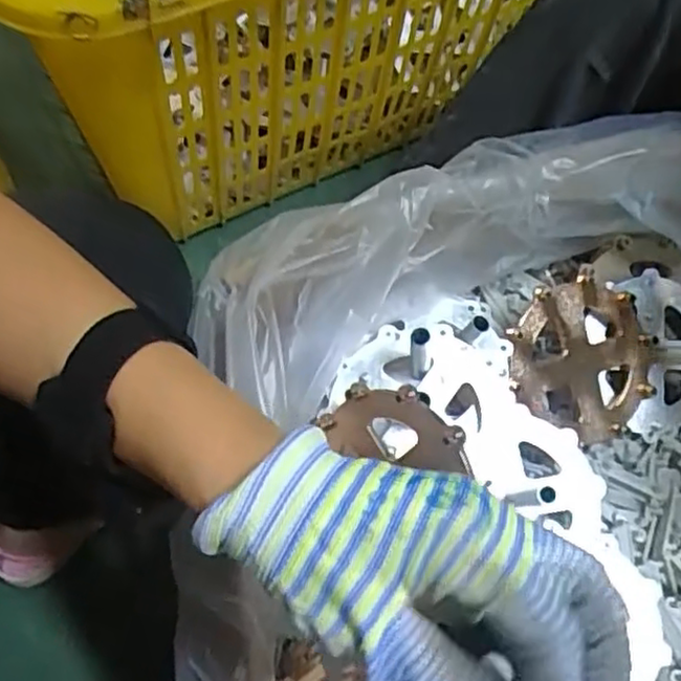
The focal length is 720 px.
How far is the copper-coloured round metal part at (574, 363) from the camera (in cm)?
59.1
